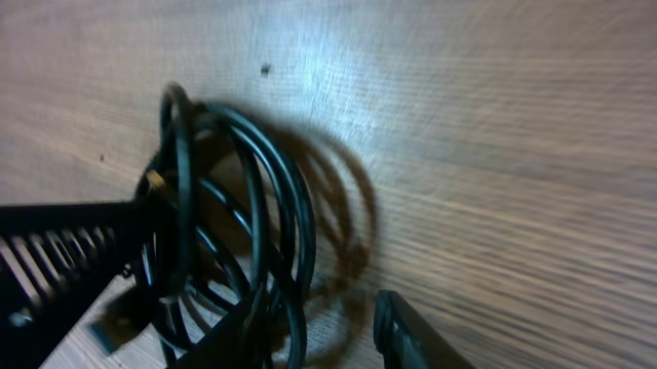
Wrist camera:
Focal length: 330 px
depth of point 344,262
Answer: 12.9 centimetres
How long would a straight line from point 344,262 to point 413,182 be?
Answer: 4.1 centimetres
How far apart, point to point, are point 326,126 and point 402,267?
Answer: 6.0 centimetres
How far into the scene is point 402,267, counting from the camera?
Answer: 11.7 centimetres
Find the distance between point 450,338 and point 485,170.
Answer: 5.7 centimetres
